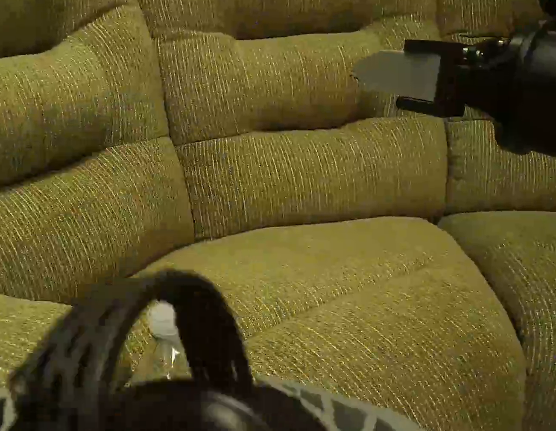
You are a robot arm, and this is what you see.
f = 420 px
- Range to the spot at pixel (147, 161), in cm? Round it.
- 73 cm.
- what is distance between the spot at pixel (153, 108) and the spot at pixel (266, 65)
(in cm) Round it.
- 26 cm.
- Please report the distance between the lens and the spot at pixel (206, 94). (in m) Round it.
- 0.83 m.
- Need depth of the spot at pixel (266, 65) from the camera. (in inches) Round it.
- 35 in.
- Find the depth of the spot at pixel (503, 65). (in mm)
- 235 mm.
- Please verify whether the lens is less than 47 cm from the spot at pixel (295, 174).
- No.
